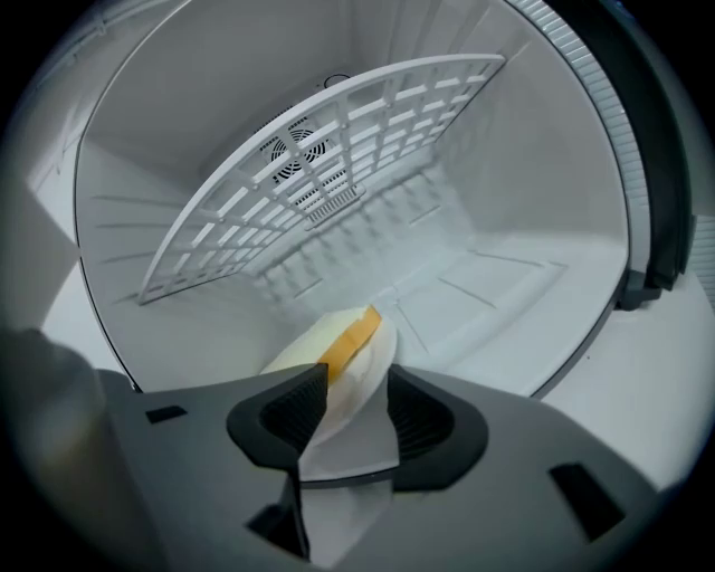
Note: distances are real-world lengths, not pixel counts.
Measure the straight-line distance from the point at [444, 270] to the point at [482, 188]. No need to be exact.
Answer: 12cm
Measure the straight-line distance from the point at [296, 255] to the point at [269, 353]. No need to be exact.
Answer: 15cm
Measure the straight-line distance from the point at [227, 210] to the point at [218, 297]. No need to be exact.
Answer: 14cm
